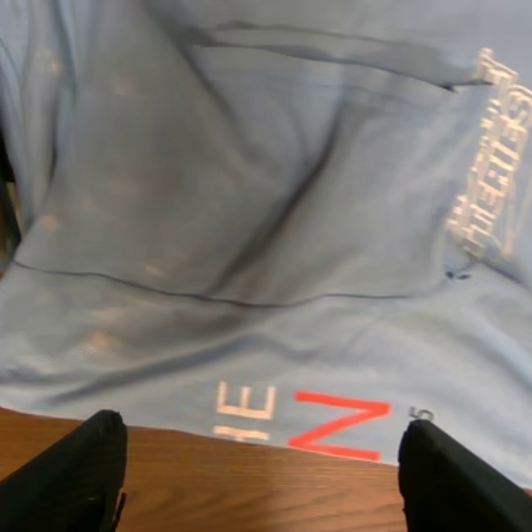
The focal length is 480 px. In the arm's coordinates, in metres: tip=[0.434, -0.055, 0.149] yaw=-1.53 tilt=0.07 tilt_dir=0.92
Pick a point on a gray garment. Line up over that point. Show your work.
Gray garment: at (312, 251)
Spot straight below the gripper: (281, 210)
Error right in the picture ~ 0.016 m
Error up in the picture ~ -0.022 m
Picture right, in the arm's axes = (cos(yaw), sin(yaw)) = (cos(-1.53), sin(-1.53)) = (0.041, -0.999)
Picture up, in the arm's axes = (-sin(yaw), cos(yaw)) = (0.999, 0.041)
Move = error right * picture right + error up * picture up = 0.016 * (0.041, -0.999) + (-0.022) * (0.999, 0.041) = (-0.021, -0.017) m
Target = tip + move = (0.434, -0.055) + (-0.021, -0.017) = (0.413, -0.072) m
Length of the move = sqrt((-0.021)**2 + (-0.017)**2) = 0.027 m
Already lined up (within 0.02 m)? 0.027 >= 0.02, so no
